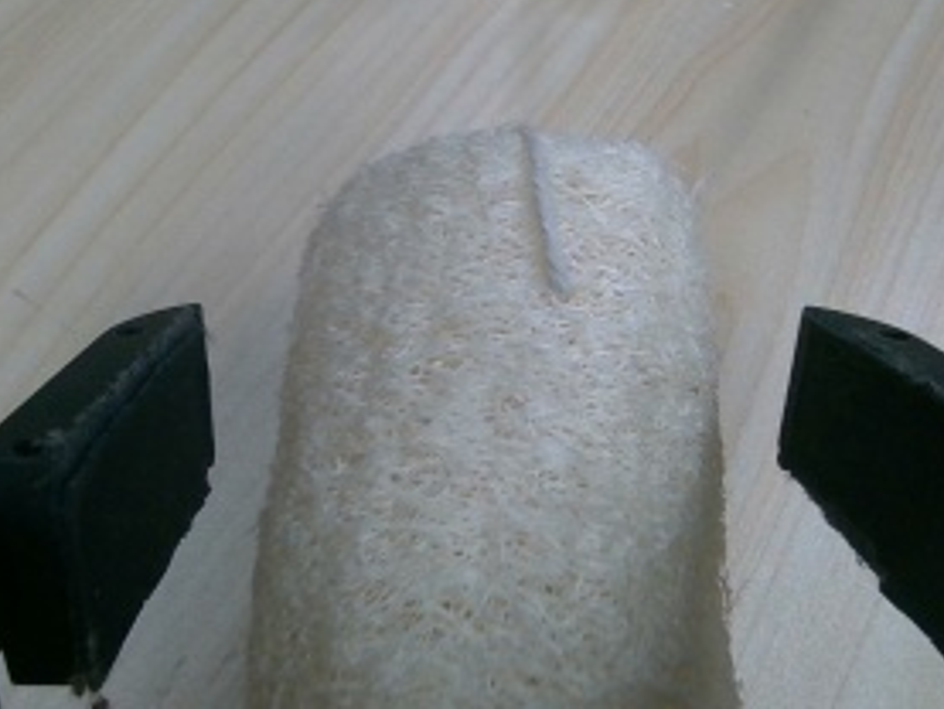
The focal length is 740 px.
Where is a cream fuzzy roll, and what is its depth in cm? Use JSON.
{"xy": [489, 550], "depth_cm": 7.9}
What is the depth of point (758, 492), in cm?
13.9
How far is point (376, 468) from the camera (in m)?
0.084
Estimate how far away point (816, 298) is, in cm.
15.3
